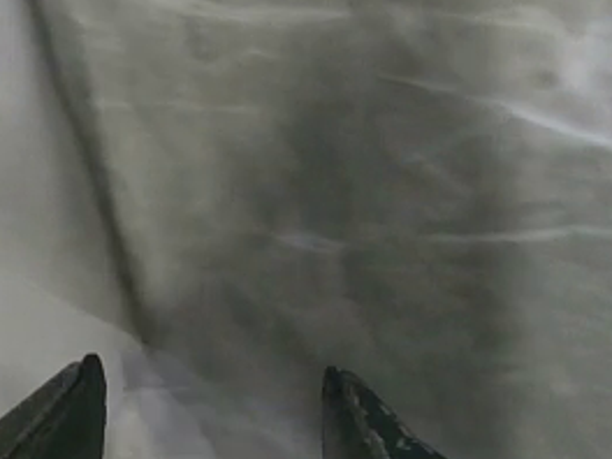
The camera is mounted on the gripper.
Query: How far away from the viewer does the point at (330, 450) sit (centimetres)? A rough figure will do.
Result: 14 cm
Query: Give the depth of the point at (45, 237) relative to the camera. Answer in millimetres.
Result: 163 mm
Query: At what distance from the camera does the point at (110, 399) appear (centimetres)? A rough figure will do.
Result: 16 cm
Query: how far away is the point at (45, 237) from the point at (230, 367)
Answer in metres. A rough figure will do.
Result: 0.04 m
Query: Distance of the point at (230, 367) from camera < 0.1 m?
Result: No
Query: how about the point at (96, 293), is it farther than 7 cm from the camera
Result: Yes
